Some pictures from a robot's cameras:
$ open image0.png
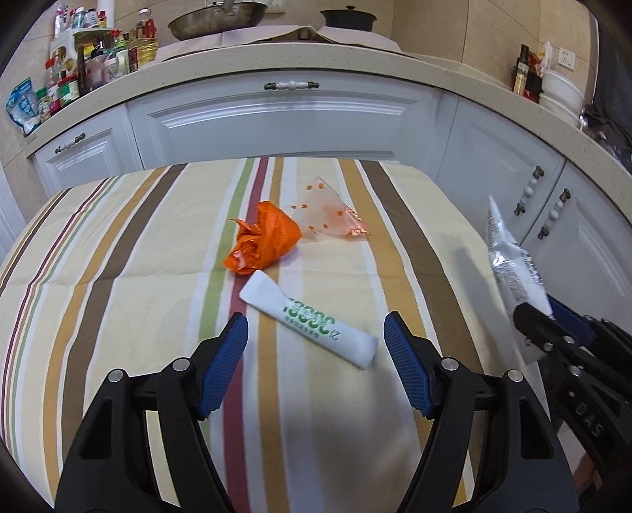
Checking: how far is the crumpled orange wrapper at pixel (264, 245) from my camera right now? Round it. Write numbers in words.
sixteen centimetres
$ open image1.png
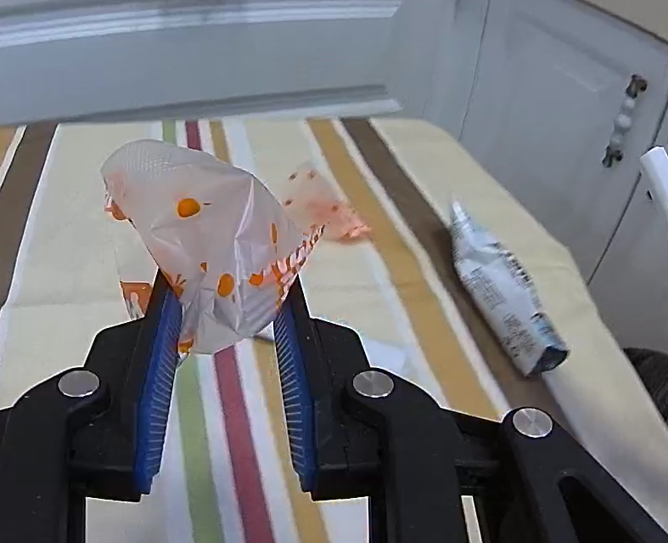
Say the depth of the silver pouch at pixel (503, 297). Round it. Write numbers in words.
twenty-eight centimetres
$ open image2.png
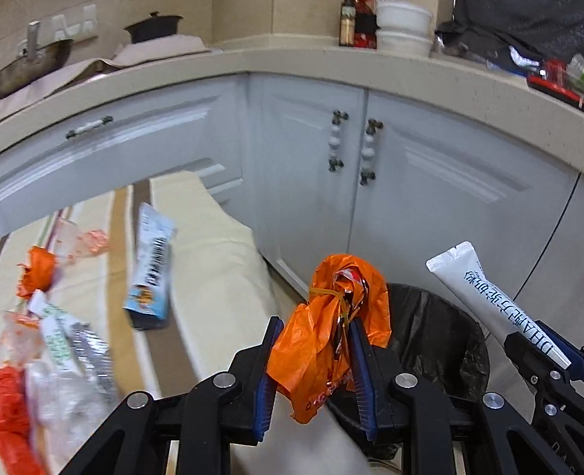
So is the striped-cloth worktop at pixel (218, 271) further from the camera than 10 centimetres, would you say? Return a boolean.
true
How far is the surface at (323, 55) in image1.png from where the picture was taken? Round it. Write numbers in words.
seventy-one centimetres
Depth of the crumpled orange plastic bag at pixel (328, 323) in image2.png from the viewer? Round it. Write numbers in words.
ten centimetres
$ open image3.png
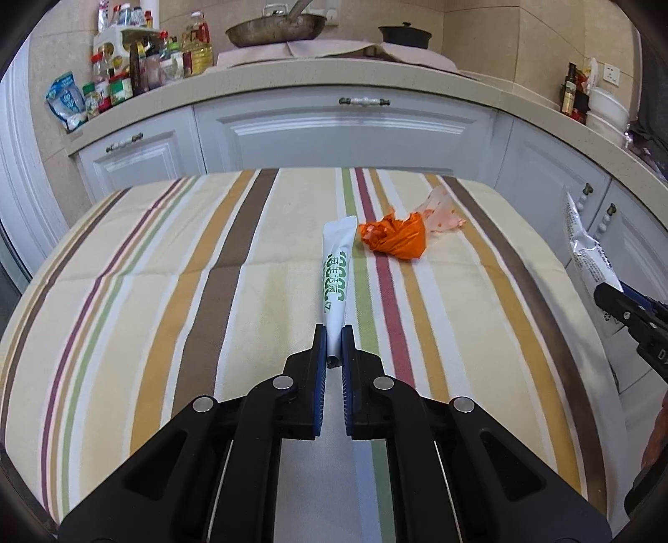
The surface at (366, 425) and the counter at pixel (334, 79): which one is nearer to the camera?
the surface at (366, 425)
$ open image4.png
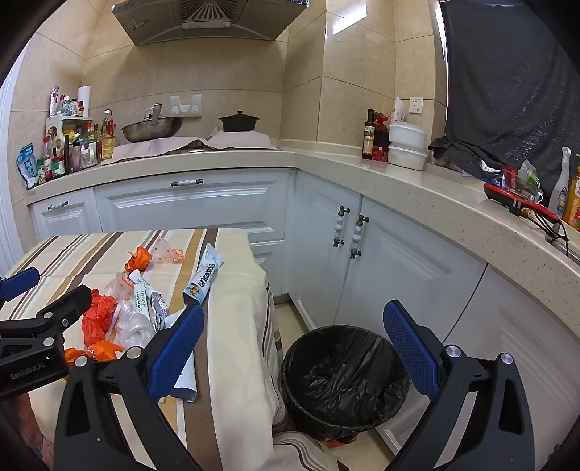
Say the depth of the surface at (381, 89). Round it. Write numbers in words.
eighty-six centimetres
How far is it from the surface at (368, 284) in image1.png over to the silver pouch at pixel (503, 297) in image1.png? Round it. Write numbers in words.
eight centimetres
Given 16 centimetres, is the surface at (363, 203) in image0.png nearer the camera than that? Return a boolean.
false
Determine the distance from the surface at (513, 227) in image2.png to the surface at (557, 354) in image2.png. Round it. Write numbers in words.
twenty-five centimetres
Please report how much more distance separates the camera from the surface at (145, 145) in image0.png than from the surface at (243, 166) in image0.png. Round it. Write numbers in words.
fourteen centimetres
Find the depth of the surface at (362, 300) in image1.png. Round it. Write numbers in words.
thirty centimetres
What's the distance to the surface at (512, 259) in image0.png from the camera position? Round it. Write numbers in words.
thirteen centimetres
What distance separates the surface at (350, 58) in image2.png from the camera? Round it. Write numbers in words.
thirty-eight centimetres
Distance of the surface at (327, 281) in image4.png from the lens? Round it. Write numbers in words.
seventy-three centimetres
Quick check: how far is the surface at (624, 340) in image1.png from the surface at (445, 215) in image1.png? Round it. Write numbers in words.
forty-three centimetres
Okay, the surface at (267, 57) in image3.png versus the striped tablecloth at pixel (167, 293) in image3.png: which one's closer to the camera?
the striped tablecloth at pixel (167, 293) in image3.png
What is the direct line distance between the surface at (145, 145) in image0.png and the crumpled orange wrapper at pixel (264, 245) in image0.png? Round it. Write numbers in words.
fifty-four centimetres
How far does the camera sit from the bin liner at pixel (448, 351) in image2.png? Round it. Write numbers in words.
forty centimetres
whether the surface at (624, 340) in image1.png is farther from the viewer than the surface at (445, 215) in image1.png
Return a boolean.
true
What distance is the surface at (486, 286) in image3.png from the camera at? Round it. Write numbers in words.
twenty centimetres
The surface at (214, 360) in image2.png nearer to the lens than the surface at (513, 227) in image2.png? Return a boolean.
true
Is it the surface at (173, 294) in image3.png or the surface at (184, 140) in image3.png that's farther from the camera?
the surface at (184, 140) in image3.png
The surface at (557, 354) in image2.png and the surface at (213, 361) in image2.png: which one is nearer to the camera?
the surface at (557, 354) in image2.png
